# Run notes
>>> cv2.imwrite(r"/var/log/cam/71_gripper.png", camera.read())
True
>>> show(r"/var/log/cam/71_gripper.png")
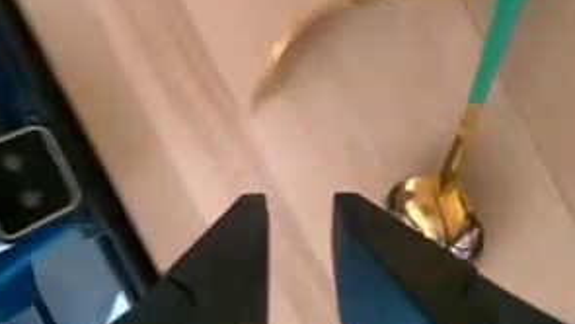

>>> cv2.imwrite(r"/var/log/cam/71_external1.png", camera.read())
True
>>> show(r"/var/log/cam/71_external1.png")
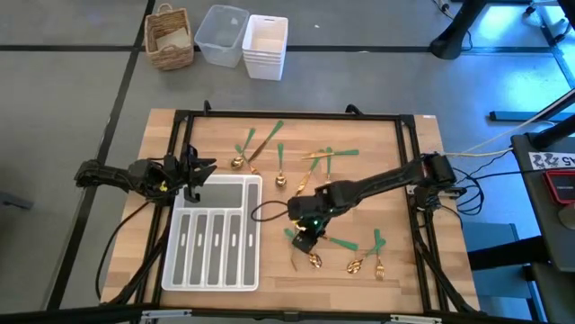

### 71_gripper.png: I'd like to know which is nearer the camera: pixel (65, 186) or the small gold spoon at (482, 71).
small gold spoon at (482, 71)

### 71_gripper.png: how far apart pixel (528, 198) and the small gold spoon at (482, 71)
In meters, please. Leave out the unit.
0.041

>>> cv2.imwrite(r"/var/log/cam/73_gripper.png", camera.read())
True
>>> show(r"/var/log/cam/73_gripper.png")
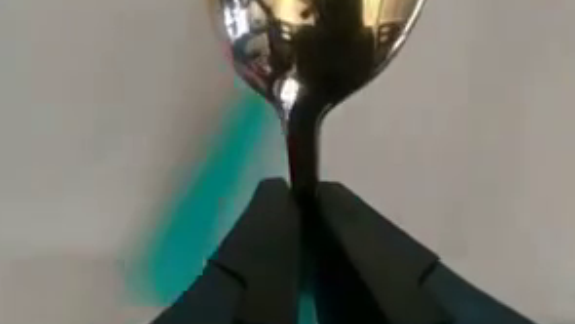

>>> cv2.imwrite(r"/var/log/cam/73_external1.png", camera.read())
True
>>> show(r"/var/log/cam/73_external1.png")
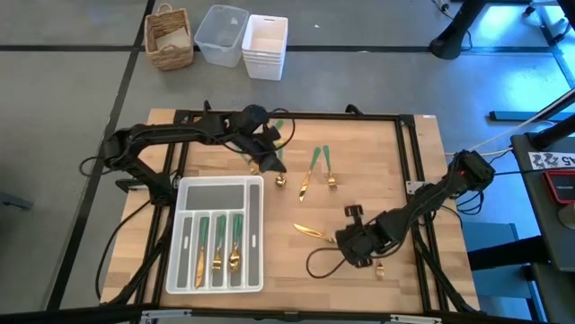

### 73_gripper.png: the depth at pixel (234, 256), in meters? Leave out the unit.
0.078

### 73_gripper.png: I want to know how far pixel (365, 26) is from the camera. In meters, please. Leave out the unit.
0.097

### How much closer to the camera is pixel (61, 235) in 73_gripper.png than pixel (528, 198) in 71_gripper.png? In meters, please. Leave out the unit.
0.026

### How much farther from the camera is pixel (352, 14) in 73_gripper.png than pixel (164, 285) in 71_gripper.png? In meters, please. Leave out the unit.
0.026

